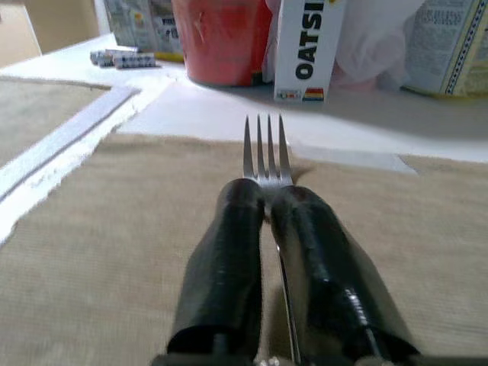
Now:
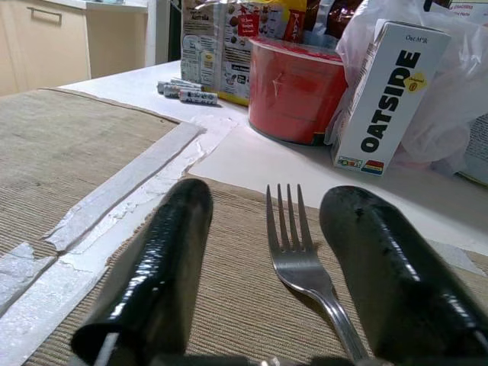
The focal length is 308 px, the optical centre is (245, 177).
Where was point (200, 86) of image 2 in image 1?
[136, 49]
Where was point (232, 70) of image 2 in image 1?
[164, 26]
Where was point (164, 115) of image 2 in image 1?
[94, 84]
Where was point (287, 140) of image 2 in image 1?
[226, 86]
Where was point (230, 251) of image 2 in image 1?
[150, 195]
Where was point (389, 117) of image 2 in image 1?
[316, 37]
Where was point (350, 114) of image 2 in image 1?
[277, 42]
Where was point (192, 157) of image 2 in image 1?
[122, 117]
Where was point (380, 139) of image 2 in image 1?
[312, 63]
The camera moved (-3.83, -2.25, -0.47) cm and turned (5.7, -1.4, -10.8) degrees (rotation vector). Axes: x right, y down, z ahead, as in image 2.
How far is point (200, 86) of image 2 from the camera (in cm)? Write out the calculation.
Match in image 1: (136, 49)
Lens distortion: small
Without the rotation = (136, 49) rotated by (-5.7, 1.4, 10.8) degrees = (170, 68)
Shift in x = 170 − 200 = -30 px
Pixels from centre = 170 − 245 = -75 px
Depth = (focal length × move right − pixels from centre × move ahead) ÷ shift = (308 × (-3.83) − (-75) × (-0.47)) ÷ (-30) = (-1179.64 − 35.25) ÷ (-30) = -1214.89 ÷ (-30) = 40.5 cm
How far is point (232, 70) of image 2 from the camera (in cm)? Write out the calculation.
Match in image 1: (164, 26)
Lens distortion: small
Without the rotation = (164, 26) rotated by (-5.7, 1.4, 10.8) degrees = (201, 52)
Shift in x = 201 − 232 = -31 px
Pixels from centre = 201 − 245 = -44 px
Depth = (focal length × move right − pixels from centre × move ahead) ÷ shift = (308 × (-3.83) − (-44) × (-0.47)) ÷ (-31) = (-1179.64 − 20.68) ÷ (-31) = -1200.32 ÷ (-31) = 38.7 cm
